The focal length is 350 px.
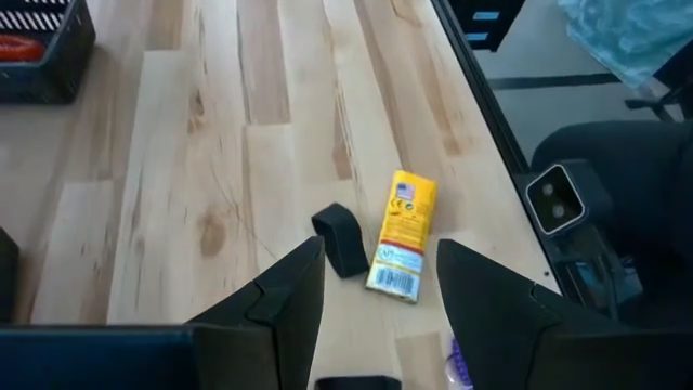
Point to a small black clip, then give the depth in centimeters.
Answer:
(341, 238), 24.0 centimeters

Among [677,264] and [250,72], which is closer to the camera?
[250,72]

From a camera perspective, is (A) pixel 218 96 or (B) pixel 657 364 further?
(A) pixel 218 96

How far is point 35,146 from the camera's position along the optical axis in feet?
0.907

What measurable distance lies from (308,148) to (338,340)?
0.155 meters

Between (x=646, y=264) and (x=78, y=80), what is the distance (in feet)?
3.085

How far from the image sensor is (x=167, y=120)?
0.985 ft

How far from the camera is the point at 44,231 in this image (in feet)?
0.805

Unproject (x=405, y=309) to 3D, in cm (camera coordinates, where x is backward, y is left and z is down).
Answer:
(-24.4, -3.9, 7.7)

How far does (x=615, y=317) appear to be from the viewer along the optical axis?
0.777ft

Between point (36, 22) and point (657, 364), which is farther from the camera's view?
point (36, 22)

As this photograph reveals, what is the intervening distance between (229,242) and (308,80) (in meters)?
0.175

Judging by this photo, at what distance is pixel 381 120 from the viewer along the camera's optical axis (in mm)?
323

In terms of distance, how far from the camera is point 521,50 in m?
1.756

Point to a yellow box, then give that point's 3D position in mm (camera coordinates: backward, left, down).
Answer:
(403,234), at (-251, -39, 26)

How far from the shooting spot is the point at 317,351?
0.740 feet

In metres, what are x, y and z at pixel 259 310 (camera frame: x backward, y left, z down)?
(-0.063, 0.016, 0.020)

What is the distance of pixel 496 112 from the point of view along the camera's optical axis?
1.123 feet

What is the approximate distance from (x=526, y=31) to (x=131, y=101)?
2060mm
